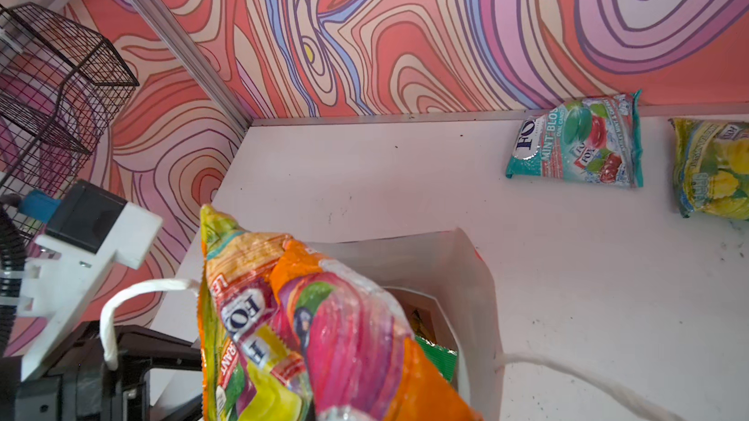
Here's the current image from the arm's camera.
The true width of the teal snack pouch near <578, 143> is 102 millimeters.
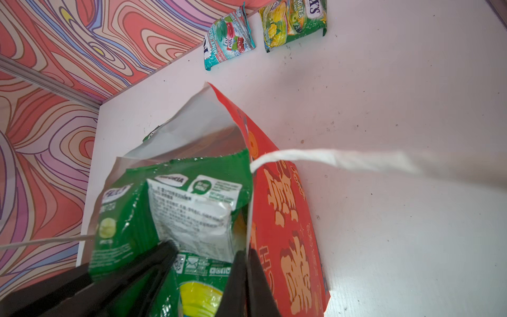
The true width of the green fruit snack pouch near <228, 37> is 134 millimeters.
